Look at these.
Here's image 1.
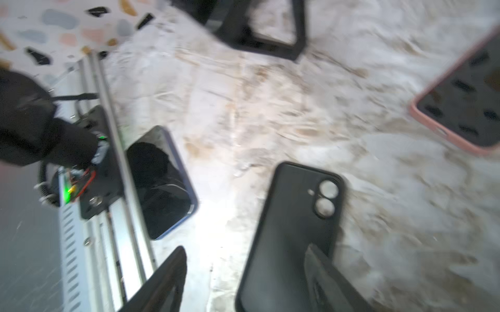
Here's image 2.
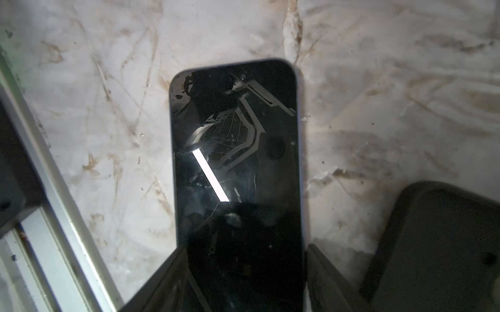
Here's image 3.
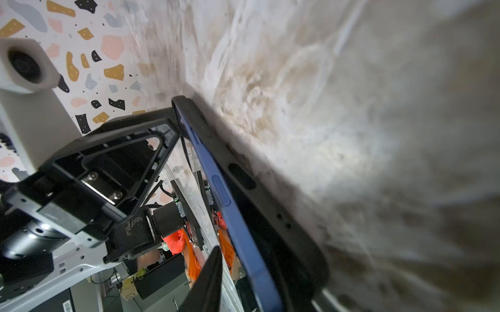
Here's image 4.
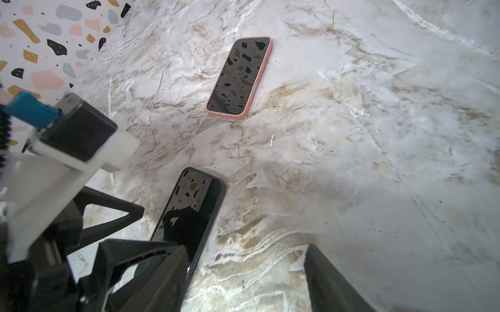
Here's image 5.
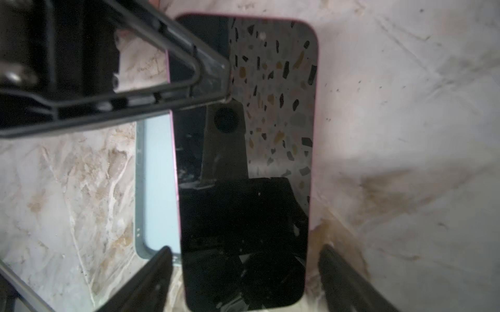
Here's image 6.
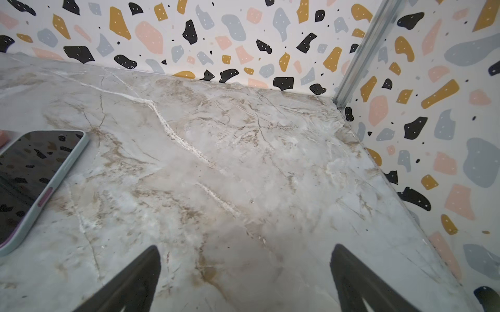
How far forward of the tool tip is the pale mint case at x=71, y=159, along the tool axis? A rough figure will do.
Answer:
0.13 metres
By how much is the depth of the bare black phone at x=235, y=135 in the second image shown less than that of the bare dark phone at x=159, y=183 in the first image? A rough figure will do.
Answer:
0.14 metres
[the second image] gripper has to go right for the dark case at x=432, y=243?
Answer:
Yep
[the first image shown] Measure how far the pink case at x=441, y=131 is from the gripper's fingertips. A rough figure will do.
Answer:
0.22 metres
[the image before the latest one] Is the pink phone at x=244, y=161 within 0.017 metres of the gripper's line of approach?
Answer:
Nope
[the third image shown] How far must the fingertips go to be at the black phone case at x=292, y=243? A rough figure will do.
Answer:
0.04 metres
